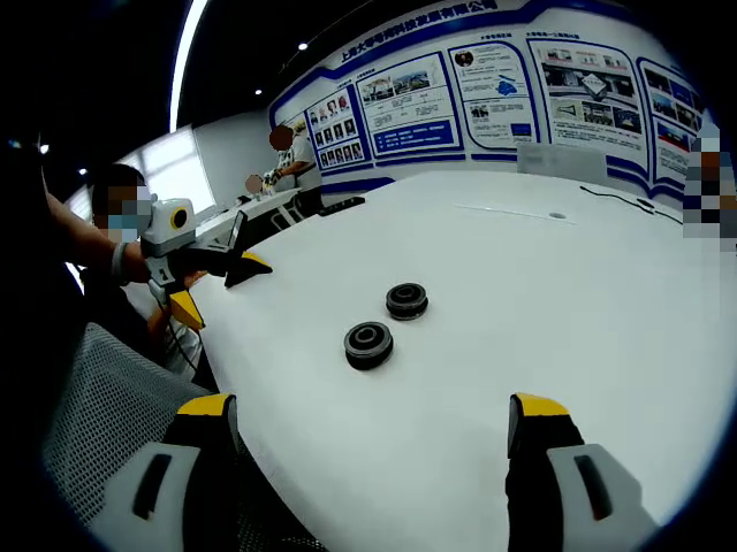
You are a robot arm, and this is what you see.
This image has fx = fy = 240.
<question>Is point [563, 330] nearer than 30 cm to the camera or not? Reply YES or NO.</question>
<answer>YES</answer>
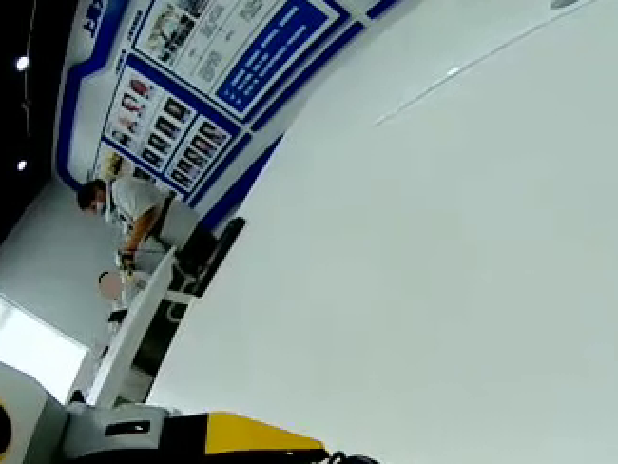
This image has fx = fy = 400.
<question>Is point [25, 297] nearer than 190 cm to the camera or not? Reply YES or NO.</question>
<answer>NO</answer>
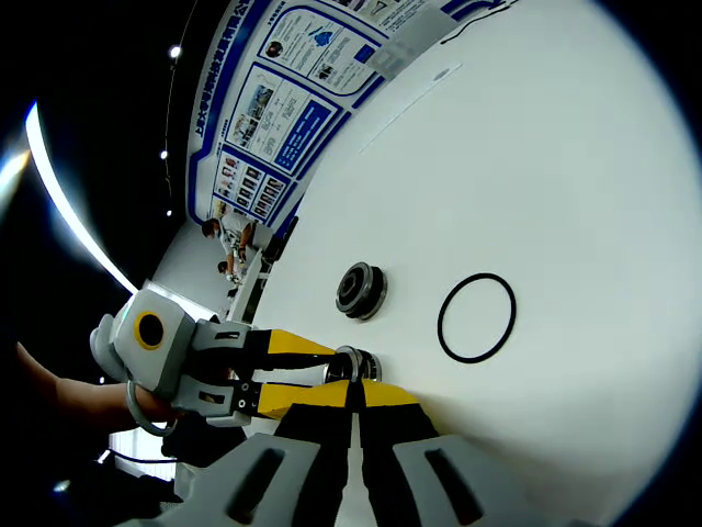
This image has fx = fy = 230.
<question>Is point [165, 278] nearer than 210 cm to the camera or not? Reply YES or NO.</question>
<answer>NO</answer>
